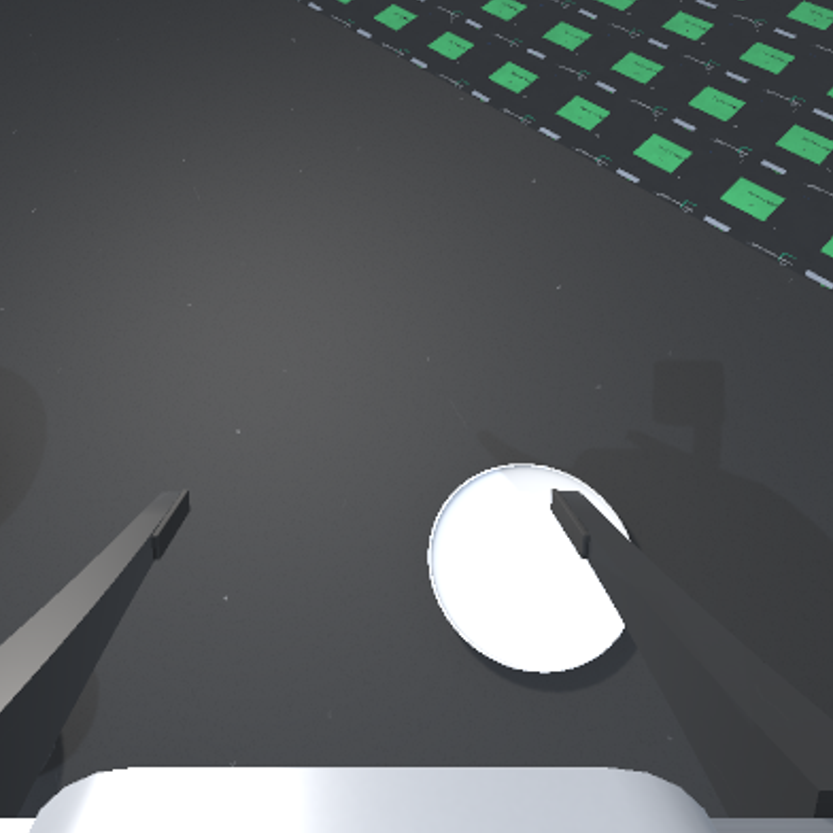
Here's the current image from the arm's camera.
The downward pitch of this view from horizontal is 65°.
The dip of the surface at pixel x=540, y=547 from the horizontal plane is 0°.
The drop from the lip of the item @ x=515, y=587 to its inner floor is 1.0 cm.
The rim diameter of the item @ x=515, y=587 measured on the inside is 12.9 cm.
